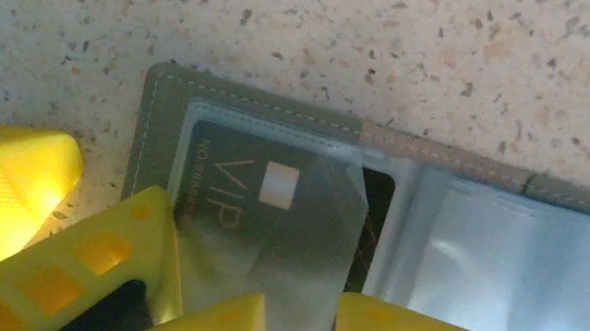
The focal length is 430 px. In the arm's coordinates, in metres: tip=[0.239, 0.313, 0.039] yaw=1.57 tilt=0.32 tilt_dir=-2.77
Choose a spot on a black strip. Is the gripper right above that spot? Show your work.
Black strip: pixel (380, 199)
Spot straight below the gripper: (308, 273)
Gap right in the image ≈ 0.018 m
Gap up in the image ≈ 0.020 m
Image right, in the arm's axes = (cos(yaw), sin(yaw)) = (cos(1.57), sin(1.57)) = (0.001, 1.000)
Image up, in the arm's axes = (-sin(yaw), cos(yaw)) = (-1.000, 0.001)
Move = gap right · image right + gap up · image up = 0.018 · (0.001, 1.000) + 0.020 · (-1.000, 0.001) = (-0.020, 0.018) m
New position = tip + move = (0.239, 0.313) + (-0.020, 0.018) = (0.219, 0.331) m
Length of the move = √((-0.020)² + 0.018²) = 0.027 m
Lined up (within 0.02 m)? 0.027 ≥ 0.02, so no
